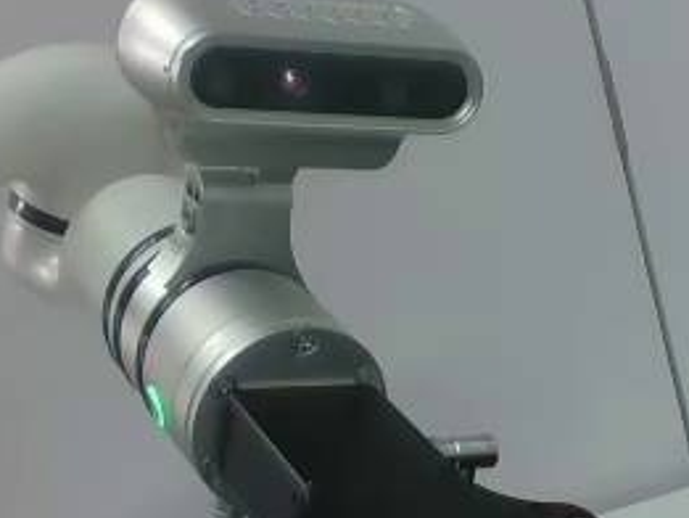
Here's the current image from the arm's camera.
pixel (186, 500) z distance from camera	79.8 centimeters
sensor-to-pixel (159, 487) distance	79.5 centimeters
pixel (632, 112) depth value	79.1 centimeters
pixel (473, 260) depth estimate	79.3 centimeters
est. distance pixel (473, 260) to pixel (186, 500)	18.7 centimeters
